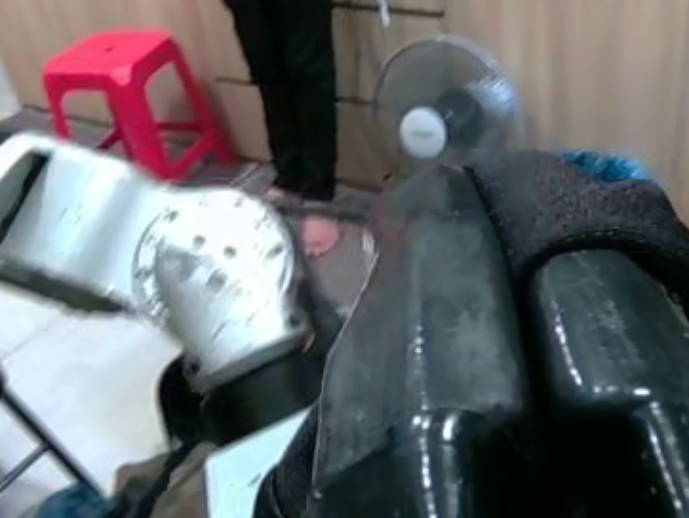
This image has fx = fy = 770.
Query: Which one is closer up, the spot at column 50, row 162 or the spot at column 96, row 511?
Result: spot at column 50, row 162
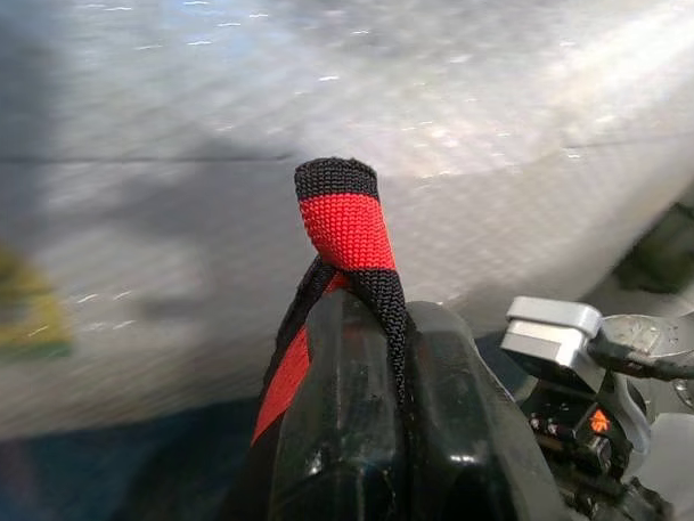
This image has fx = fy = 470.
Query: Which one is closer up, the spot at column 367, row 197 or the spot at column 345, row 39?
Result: spot at column 367, row 197
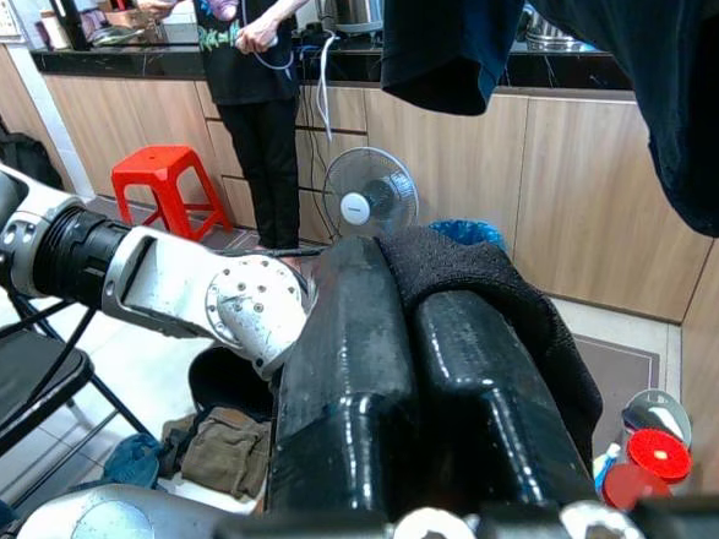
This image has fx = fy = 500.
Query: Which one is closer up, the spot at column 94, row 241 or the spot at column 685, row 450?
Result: spot at column 94, row 241
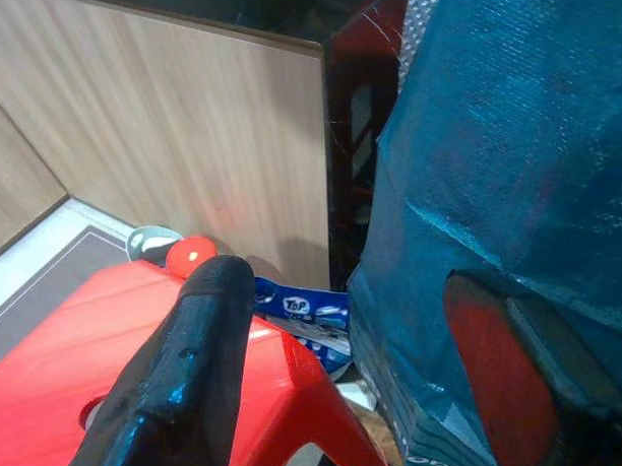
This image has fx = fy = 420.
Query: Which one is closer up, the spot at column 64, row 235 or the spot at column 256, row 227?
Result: spot at column 256, row 227
